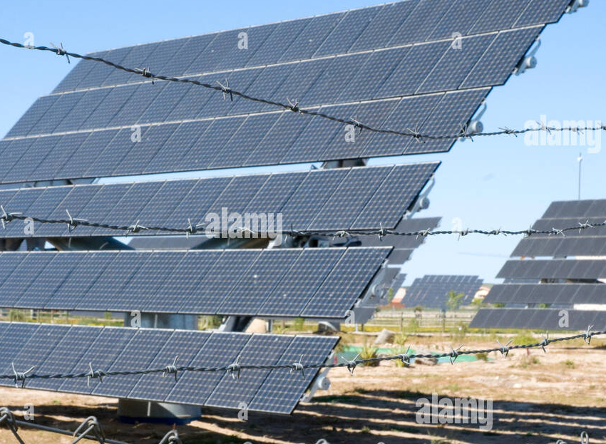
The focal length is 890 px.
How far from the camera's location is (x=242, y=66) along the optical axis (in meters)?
17.7

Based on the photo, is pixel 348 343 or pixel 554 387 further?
pixel 348 343

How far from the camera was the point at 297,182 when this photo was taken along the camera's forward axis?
13979 mm

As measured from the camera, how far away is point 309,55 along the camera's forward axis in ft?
56.2

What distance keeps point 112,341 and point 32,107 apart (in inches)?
386

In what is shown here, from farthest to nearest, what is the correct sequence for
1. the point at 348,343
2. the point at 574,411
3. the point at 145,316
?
the point at 348,343, the point at 574,411, the point at 145,316

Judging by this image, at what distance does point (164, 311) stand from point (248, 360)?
2.06 meters

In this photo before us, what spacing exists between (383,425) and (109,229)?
33.2ft

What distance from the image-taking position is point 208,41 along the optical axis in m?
19.4

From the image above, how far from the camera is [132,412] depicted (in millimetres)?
14217

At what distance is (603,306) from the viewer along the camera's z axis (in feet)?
141

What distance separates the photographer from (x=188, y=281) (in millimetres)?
13434

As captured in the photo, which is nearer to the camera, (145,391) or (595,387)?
(145,391)

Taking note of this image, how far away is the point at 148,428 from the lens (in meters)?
13.9

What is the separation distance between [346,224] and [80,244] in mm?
6212

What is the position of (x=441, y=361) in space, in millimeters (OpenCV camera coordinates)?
(4598, 4647, 29699)

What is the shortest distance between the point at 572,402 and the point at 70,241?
10.7 metres

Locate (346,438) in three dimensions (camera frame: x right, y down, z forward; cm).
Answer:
(70, 351, 1433)

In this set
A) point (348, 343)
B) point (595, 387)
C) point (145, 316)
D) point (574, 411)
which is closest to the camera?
point (145, 316)

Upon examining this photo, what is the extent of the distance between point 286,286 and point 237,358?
4.24 ft

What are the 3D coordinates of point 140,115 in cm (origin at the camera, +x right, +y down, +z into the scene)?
(-332, -218, 1804)

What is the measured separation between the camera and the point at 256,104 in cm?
1651

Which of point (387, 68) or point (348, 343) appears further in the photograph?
point (348, 343)
